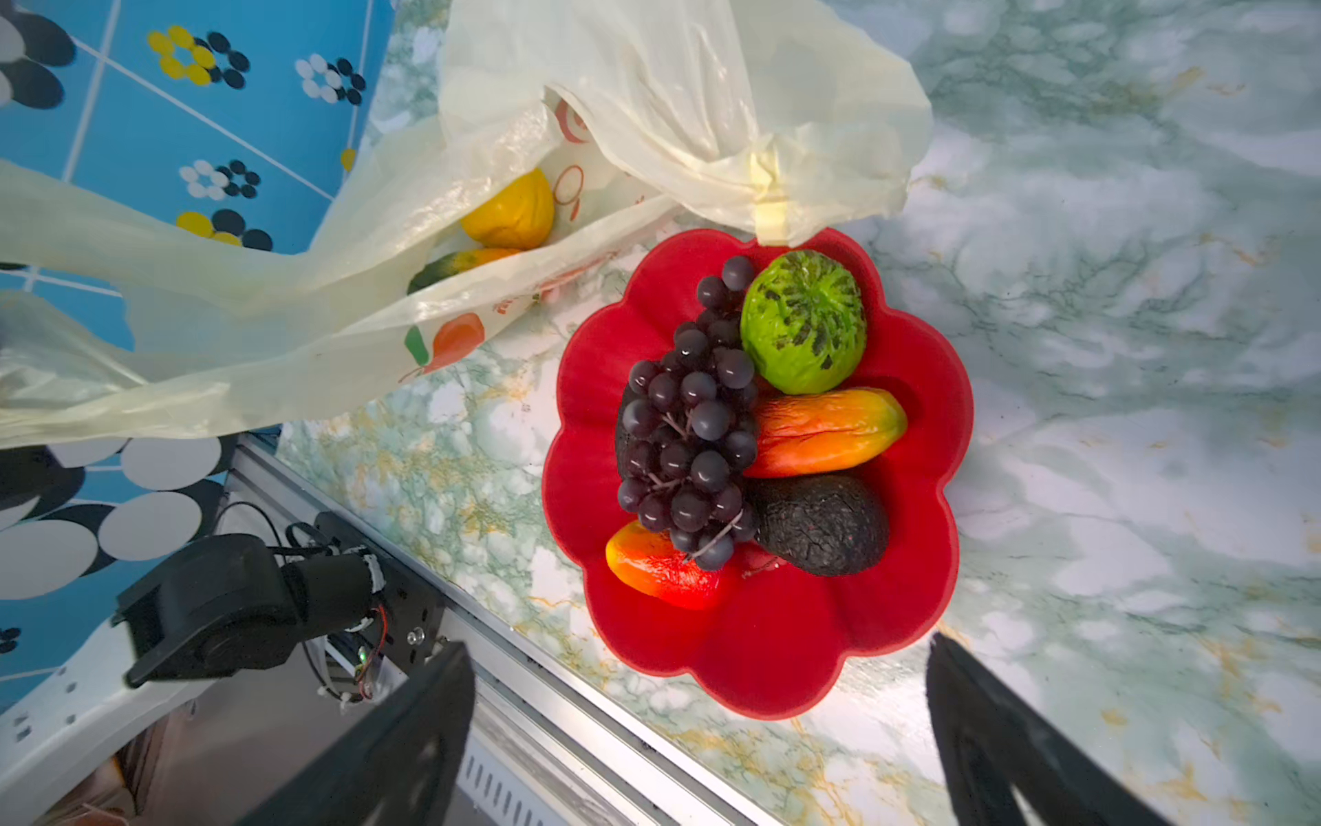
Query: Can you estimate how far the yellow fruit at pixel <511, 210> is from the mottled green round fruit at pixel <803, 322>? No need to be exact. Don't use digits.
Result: twenty-seven centimetres
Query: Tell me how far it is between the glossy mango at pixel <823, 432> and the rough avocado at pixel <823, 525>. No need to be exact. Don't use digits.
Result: five centimetres
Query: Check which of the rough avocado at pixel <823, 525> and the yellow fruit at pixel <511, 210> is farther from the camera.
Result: the yellow fruit
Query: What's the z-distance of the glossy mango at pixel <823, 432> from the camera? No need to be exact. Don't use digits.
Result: twenty-four centimetres
